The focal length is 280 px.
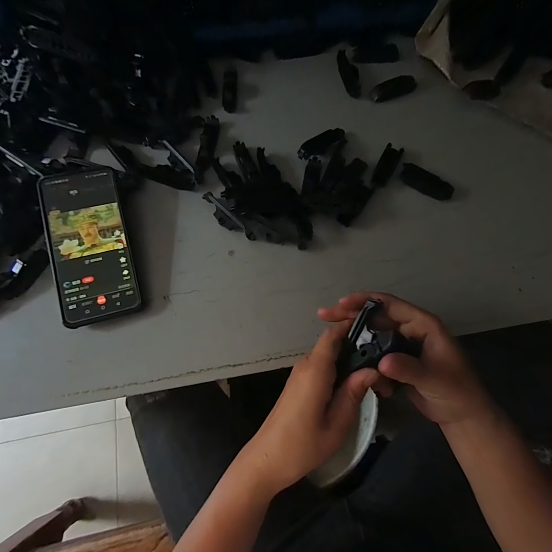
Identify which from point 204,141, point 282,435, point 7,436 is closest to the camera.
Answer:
point 282,435

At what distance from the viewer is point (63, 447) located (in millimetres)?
773

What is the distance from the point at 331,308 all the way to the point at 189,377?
0.529 feet

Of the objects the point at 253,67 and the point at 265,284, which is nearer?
the point at 265,284

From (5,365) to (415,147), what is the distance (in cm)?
53.3

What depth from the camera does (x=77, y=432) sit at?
0.791 m

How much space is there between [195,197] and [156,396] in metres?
0.277

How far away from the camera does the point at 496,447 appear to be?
0.703 ft

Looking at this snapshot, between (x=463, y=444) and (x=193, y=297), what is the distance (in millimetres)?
288

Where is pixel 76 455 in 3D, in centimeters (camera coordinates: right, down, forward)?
(-55.8, 50.0, 76.8)

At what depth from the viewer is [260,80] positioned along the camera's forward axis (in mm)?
394

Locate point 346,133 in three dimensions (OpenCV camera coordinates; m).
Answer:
(0.093, -0.187, 0.363)

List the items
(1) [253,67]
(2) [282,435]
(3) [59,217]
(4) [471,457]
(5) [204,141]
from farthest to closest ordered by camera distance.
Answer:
1. (1) [253,67]
2. (5) [204,141]
3. (3) [59,217]
4. (4) [471,457]
5. (2) [282,435]

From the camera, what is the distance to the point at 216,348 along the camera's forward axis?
29.3cm

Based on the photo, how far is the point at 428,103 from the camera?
1.230 feet

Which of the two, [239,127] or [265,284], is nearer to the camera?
[265,284]

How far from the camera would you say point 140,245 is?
31.4 cm

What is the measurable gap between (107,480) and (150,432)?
58.4cm

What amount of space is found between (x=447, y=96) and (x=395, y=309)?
0.335 metres

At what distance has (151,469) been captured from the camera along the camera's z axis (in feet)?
1.225

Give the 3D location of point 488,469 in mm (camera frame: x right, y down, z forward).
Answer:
(173, 158, 225)

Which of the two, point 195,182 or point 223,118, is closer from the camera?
point 195,182

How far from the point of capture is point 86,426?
2.622 feet
